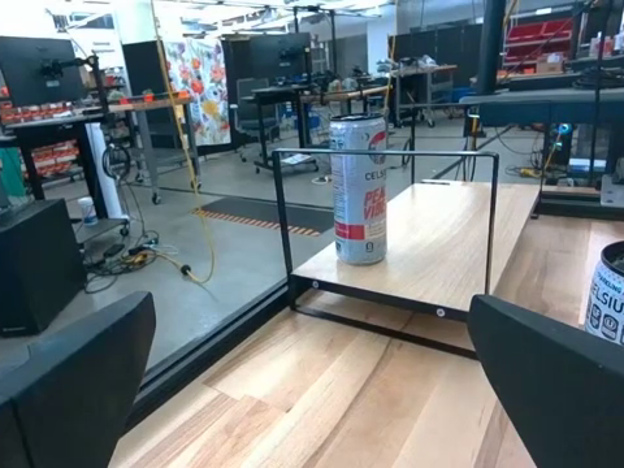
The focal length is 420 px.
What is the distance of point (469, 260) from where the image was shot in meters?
0.470

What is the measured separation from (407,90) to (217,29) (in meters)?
2.332

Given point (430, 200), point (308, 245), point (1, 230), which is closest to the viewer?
point (430, 200)

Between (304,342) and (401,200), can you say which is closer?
(304,342)

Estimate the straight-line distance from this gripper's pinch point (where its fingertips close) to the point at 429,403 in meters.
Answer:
0.265

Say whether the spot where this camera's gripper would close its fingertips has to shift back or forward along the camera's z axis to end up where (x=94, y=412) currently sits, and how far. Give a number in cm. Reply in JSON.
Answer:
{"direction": "back", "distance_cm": 3.7}

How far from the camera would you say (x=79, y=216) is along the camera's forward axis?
11.305ft

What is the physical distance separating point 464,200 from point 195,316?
178.1cm

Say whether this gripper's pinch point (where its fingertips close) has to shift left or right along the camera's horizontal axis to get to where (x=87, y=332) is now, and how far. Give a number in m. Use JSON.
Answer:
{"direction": "left", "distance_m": 0.043}

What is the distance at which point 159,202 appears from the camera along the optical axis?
4402 mm

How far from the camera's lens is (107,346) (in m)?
0.078

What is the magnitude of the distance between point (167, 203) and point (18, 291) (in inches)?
96.55

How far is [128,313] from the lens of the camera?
0.286 feet

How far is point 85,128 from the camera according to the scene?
3.160 m

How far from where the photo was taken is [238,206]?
4020 mm

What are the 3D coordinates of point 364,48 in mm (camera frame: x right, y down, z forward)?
(571, -2046, 4723)

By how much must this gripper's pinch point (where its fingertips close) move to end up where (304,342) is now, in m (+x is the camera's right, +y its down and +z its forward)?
(-0.008, 0.089, 0.313)

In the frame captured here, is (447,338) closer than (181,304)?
Yes

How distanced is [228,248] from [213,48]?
2.992 metres

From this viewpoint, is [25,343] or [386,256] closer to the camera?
[386,256]

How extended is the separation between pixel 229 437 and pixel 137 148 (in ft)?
16.557

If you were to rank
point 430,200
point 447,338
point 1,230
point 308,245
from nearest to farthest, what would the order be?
point 447,338 → point 430,200 → point 1,230 → point 308,245

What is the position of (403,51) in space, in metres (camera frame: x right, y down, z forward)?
(1.007, -2.030, 4.785)

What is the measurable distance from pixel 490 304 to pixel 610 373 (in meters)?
0.032

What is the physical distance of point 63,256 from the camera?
2.335 metres

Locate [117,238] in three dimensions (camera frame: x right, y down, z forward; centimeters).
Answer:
(-162.5, 3.8, 338.4)

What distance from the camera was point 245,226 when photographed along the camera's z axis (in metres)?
3.440
